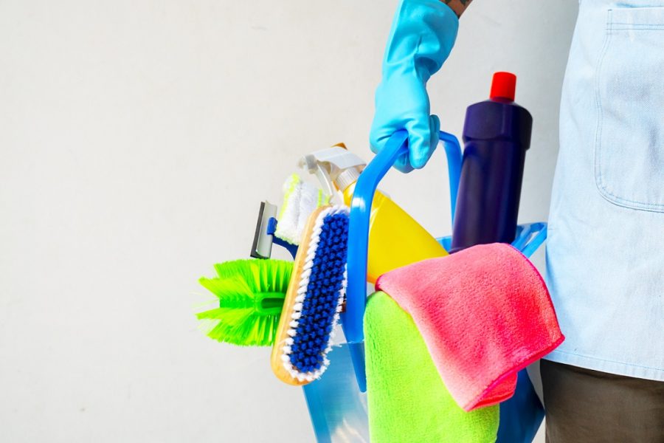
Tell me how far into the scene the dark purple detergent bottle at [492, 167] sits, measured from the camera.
approx. 1240 millimeters
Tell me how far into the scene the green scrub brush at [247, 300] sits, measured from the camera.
approx. 1010 millimeters
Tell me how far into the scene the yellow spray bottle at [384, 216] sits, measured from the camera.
approx. 1177 millimeters
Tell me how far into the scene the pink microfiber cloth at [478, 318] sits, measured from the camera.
approx. 1018 millimeters
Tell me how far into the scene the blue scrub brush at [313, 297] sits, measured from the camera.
approx. 1009 millimeters
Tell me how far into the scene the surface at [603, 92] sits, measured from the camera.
approx. 1093 millimeters
